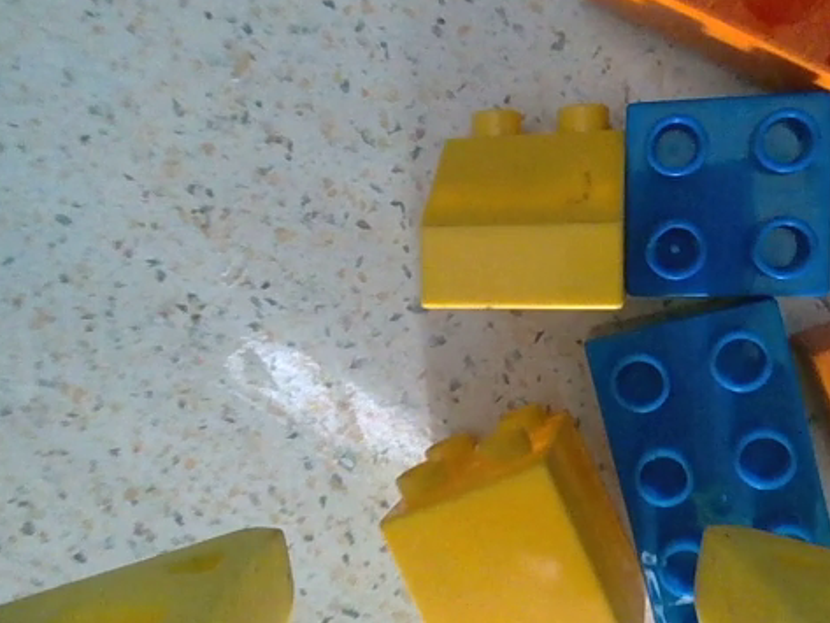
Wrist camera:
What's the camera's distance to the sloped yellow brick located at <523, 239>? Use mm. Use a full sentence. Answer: Measured from the camera, the sloped yellow brick located at <523, 239> is 104 millimetres away.
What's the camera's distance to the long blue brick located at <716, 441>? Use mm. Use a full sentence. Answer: Measured from the camera, the long blue brick located at <716, 441> is 111 millimetres away.
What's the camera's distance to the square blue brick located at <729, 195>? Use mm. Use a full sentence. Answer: Measured from the camera, the square blue brick located at <729, 195> is 107 millimetres away.
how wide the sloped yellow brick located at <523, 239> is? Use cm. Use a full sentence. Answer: The span of the sloped yellow brick located at <523, 239> from edge to edge is 3.1 centimetres.
